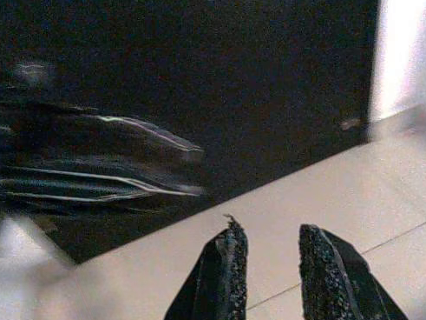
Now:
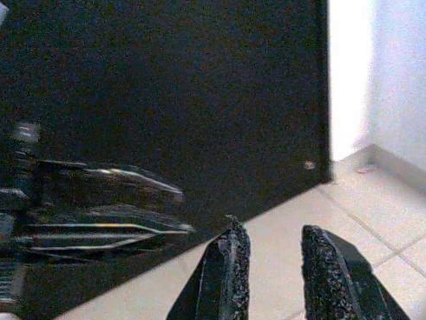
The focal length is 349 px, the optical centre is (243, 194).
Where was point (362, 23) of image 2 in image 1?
out of view
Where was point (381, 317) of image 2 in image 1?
on the gripper
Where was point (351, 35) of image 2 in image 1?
out of view
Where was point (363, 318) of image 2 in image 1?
on the gripper
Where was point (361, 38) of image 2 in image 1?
out of view
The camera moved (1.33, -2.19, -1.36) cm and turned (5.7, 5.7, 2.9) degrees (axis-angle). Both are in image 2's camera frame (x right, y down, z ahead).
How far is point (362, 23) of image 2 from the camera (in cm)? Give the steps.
Match in image 1: out of view, so can't triangulate
Estimated depth ≈ 99.5 cm
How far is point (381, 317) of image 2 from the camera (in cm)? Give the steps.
Match in image 1: it moves with the camera, so can't triangulate
Estimated depth ≈ 7.3 cm
